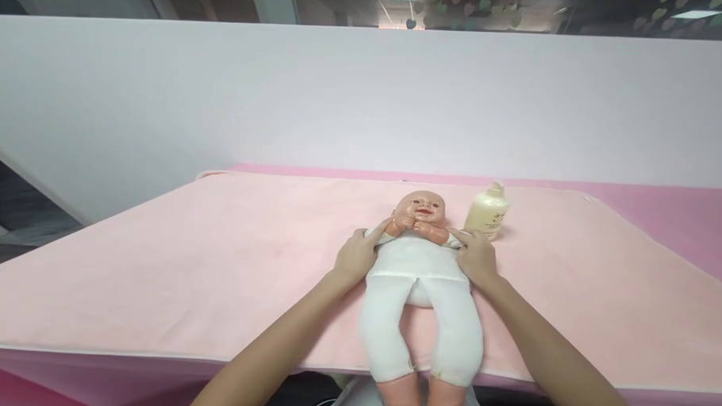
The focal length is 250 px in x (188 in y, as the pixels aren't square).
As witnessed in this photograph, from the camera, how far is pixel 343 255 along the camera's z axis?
1.360 feet

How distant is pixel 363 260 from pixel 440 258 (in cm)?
12.6

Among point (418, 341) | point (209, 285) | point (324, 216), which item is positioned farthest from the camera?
point (324, 216)

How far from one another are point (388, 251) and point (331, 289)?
4.94 inches

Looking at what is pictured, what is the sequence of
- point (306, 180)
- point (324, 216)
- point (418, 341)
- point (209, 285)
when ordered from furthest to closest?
point (306, 180)
point (324, 216)
point (209, 285)
point (418, 341)

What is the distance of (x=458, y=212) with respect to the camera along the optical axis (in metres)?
0.606

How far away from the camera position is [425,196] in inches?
19.71

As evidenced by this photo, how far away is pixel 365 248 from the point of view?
1.370 ft

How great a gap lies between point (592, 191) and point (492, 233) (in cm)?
56.0

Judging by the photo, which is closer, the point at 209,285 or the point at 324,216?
the point at 209,285

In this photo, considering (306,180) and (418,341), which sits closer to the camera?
(418,341)

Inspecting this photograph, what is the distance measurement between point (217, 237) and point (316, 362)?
424 mm

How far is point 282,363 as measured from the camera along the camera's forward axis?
0.257m

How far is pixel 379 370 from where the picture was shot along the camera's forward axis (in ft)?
0.787

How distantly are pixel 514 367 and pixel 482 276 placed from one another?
5.99 inches

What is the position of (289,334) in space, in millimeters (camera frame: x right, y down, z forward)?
(-82, 198, 278)

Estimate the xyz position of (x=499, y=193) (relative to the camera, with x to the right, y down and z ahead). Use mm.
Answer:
(261, -26, 437)

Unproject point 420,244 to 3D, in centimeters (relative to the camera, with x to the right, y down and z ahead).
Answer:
(10.2, 9.5, 40.9)

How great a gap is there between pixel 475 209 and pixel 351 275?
29.7cm

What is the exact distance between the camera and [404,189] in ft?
2.471

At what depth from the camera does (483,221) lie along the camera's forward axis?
46.6 cm

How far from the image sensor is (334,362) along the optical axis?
28.4cm
